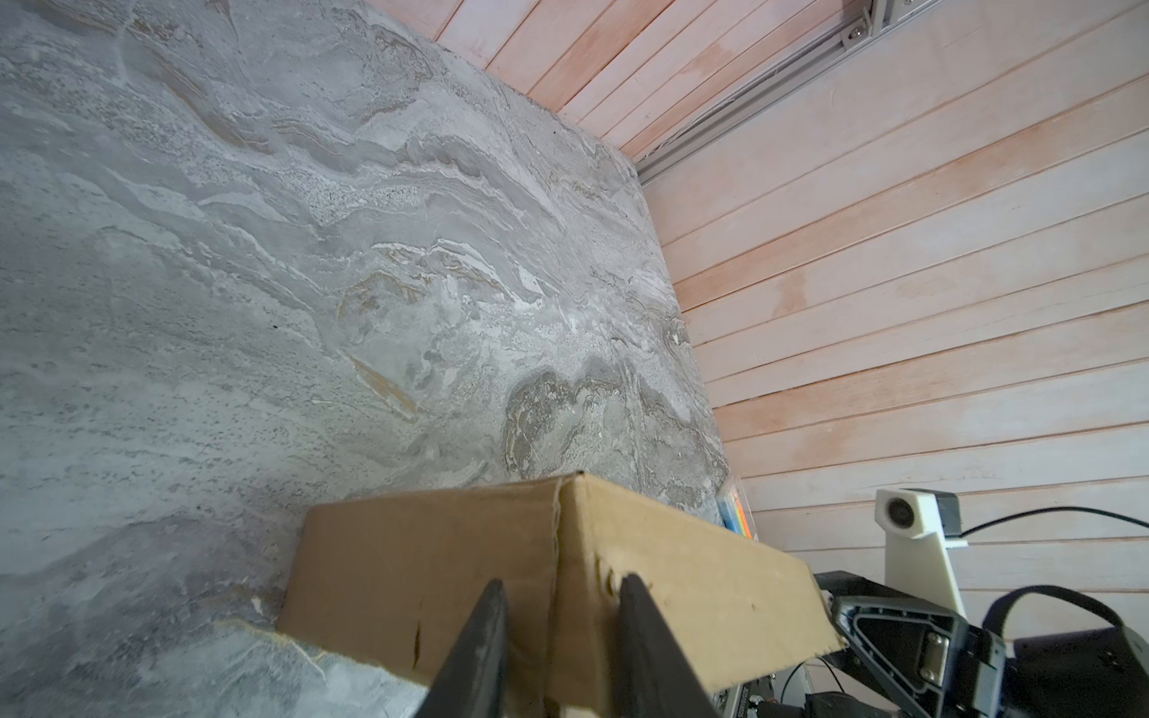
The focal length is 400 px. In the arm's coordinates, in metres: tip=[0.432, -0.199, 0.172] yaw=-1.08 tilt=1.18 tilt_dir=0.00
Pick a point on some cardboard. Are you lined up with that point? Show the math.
Cardboard: pixel (368, 611)
Going straight down, the gripper lands at: (559, 603)
Offset right in the picture: about -0.004 m
Offset up in the picture: about -0.001 m
Picture right, in the arm's axes = (cos(yaw), sin(yaw)) = (cos(-1.08), sin(-1.08)) = (0.471, -0.882)
Picture up, in the arm's axes = (-sin(yaw), cos(yaw)) = (0.882, 0.471)
Move = offset right * picture right + offset up * picture up = -0.004 * (0.471, -0.882) + (-0.001) * (0.882, 0.471) = (-0.003, 0.003) m
Target = tip + move = (0.432, -0.199) + (-0.003, 0.003) = (0.429, -0.196) m
Length of the move = sqrt((-0.003)^2 + 0.003^2) = 0.004 m
Lined up (within 0.02 m)? 0.004 < 0.02, so yes
